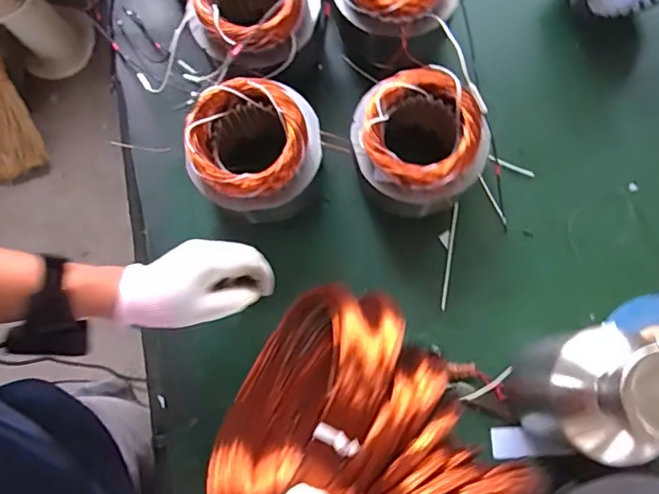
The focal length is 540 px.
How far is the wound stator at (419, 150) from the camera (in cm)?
64.0
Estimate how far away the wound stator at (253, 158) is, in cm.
64.1
